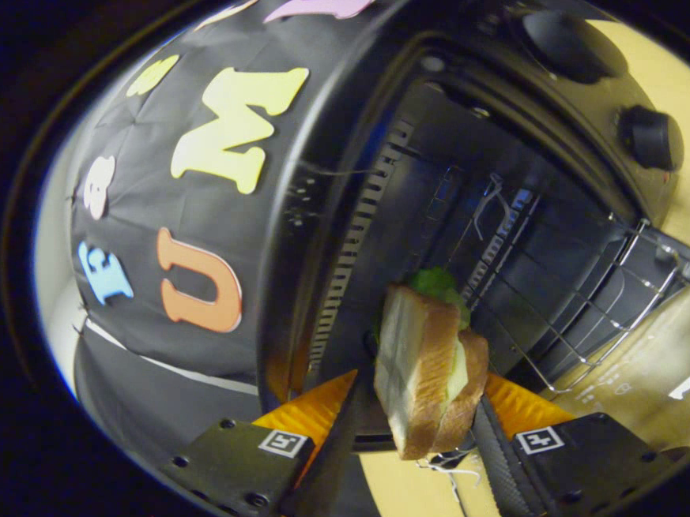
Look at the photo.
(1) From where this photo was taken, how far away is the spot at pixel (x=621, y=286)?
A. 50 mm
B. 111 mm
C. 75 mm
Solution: C
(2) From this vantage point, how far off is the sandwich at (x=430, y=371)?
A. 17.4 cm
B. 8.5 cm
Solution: B
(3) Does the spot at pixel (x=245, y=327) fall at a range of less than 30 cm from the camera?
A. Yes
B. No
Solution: B
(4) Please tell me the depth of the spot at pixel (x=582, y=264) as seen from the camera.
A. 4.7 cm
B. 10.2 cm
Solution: B
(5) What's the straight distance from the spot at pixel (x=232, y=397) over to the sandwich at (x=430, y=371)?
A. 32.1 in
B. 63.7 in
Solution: A
